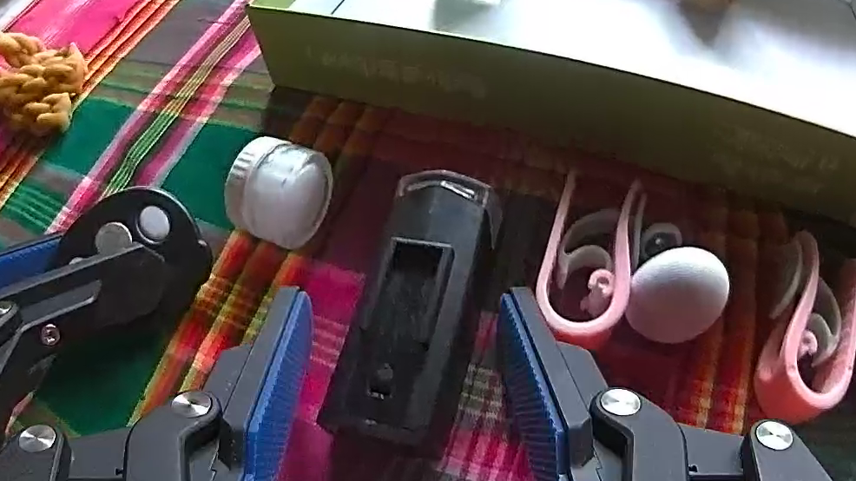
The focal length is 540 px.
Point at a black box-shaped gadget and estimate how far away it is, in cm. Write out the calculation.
Location: (417, 306)
Edge pixels: (364, 292), (472, 329)
Size in pixels = sqrt((472 - 364)^2 + (329 - 292)^2) = 114 px
True size: about 2.4 cm
Distance from the camera = focal length * true size / size in pixels = 540 * 2.4 / 114 = 11.4 cm
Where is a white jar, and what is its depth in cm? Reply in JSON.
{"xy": [279, 194], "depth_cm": 13.1}
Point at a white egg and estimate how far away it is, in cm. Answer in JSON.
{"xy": [679, 293], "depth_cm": 10.3}
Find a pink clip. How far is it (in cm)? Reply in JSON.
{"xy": [586, 272], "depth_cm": 12.0}
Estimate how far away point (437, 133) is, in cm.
16.4
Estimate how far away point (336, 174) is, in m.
0.160
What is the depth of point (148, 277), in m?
0.124
